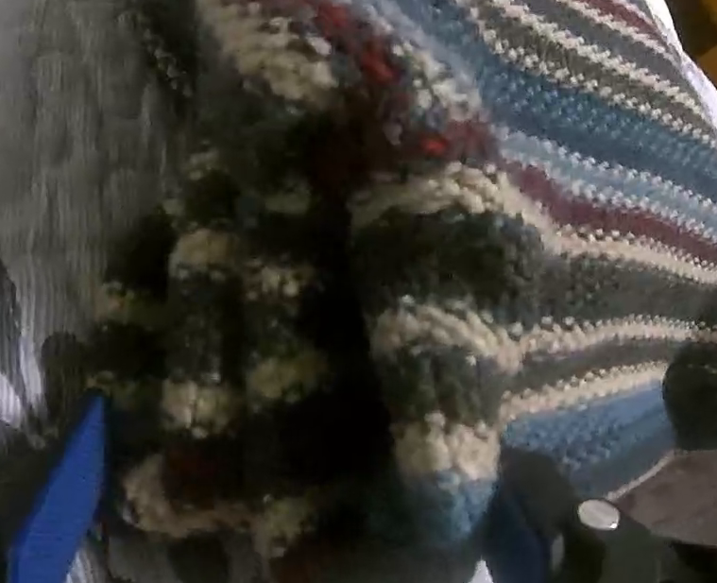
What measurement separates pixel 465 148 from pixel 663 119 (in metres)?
0.153

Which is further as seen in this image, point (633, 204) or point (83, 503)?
point (633, 204)

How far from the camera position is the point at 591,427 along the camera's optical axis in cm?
15.4

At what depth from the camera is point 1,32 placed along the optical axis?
0.126 meters

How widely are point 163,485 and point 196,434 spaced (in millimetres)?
13

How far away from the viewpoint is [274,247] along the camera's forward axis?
0.105 m

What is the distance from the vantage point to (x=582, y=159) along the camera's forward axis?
0.158 metres

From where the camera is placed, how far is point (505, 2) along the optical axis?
0.156 metres

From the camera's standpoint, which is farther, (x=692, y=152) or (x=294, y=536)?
(x=692, y=152)

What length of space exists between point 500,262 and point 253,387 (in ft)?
0.160

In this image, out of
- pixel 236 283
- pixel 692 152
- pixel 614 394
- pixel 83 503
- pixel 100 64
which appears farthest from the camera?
pixel 692 152

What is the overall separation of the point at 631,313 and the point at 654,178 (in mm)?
52

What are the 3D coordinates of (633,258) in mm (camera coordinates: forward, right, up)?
(166, 85, 9)

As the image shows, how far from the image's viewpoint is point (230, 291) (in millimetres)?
110

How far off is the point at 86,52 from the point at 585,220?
5.73 inches

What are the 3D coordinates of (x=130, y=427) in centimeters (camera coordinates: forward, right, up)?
(11.2, -4.6, -2.9)

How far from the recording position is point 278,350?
0.103 meters

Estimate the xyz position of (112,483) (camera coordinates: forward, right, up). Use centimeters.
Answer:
(10.9, -5.0, -4.0)

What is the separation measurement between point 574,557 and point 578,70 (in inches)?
5.84

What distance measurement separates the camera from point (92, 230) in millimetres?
126

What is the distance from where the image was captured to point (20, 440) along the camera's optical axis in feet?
0.334

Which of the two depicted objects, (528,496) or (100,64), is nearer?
(528,496)

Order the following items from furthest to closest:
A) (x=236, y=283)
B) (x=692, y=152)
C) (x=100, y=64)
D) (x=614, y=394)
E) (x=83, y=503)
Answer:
(x=692, y=152)
(x=614, y=394)
(x=100, y=64)
(x=236, y=283)
(x=83, y=503)
